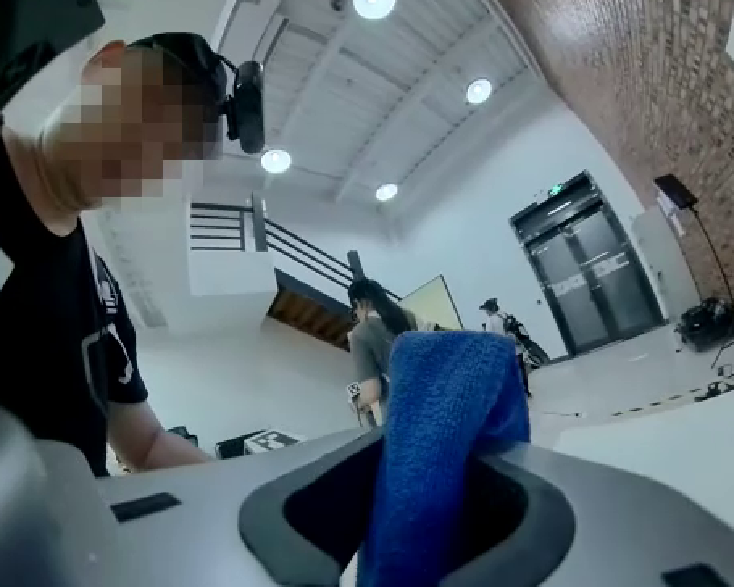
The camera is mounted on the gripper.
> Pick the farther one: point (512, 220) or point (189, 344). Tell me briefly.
Of point (512, 220) and point (189, 344), the more remote from the camera is point (512, 220).
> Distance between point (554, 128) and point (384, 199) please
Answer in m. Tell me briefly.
Point (554, 128) and point (384, 199) are 4.11 m apart.
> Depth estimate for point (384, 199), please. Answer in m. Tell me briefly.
Relative to the camera, point (384, 199) sits at a depth of 5.78 m.
